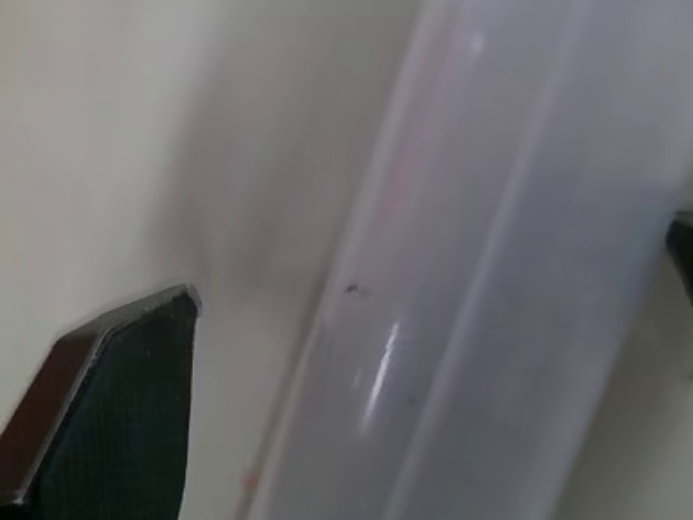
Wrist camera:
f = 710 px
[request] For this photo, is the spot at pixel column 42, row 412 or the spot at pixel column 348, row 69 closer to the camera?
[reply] The spot at pixel column 42, row 412.
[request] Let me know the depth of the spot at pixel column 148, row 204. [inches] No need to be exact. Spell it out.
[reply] Five inches.
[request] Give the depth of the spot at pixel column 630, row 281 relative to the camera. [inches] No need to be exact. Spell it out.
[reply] Four inches.
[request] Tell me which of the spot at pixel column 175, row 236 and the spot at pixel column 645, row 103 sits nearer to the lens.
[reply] The spot at pixel column 645, row 103.
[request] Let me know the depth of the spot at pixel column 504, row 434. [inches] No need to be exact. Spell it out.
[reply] Four inches.
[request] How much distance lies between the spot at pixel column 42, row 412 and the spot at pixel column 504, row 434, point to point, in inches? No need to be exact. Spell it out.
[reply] Two inches.
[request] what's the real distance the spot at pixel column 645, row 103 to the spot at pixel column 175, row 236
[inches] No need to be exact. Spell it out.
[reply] Three inches.
